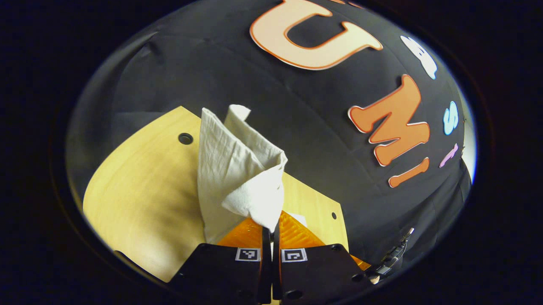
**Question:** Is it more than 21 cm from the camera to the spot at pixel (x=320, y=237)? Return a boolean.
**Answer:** true

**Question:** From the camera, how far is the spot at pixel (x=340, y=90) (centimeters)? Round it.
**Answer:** 34 cm

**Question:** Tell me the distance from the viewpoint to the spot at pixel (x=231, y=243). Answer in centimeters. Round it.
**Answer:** 7 cm

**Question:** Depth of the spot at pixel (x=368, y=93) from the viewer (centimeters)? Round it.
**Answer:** 32 cm

